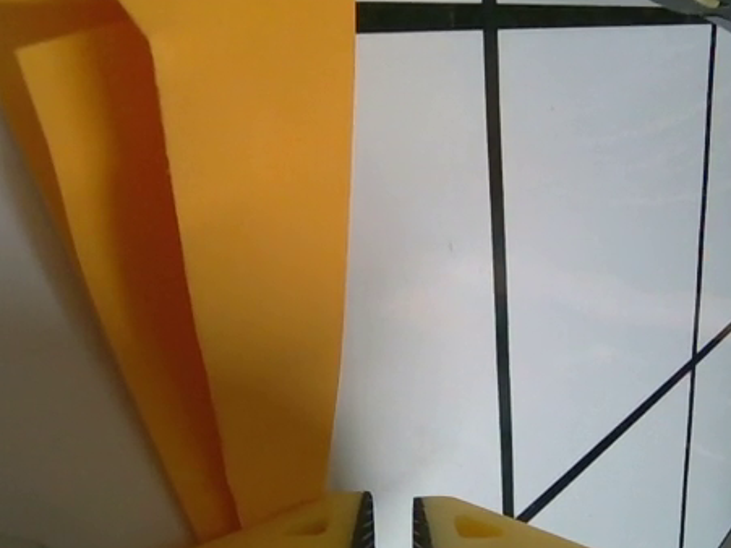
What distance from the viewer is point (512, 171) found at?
114 mm

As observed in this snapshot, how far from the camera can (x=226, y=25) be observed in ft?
0.22

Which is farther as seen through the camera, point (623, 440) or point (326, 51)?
point (623, 440)

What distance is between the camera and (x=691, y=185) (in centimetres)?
17.2

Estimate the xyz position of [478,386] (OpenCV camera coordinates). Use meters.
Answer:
(0.021, 0.021, 0.117)

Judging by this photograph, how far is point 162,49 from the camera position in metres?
0.06

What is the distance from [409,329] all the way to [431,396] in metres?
0.01

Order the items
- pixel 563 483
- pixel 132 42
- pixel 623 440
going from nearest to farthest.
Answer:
pixel 132 42, pixel 563 483, pixel 623 440

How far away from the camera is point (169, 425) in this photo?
73 millimetres

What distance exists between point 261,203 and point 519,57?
0.06 meters

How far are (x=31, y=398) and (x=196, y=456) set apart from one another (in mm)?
20

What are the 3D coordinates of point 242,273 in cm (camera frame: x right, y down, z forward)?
(-1.4, 0.0, 7.3)

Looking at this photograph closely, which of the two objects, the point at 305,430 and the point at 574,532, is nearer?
the point at 305,430

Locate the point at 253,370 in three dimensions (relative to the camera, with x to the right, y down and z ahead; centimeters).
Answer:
(-1.3, 1.2, 7.7)

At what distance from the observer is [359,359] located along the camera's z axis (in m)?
0.10

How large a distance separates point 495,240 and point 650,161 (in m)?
0.06

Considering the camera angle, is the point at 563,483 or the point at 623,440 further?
the point at 623,440

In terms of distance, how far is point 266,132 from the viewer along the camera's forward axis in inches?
2.81

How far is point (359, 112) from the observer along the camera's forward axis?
0.09m

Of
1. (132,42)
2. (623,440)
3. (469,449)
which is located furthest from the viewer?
(623,440)

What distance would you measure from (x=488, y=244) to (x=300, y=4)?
5.6 cm

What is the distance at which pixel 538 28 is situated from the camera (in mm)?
113
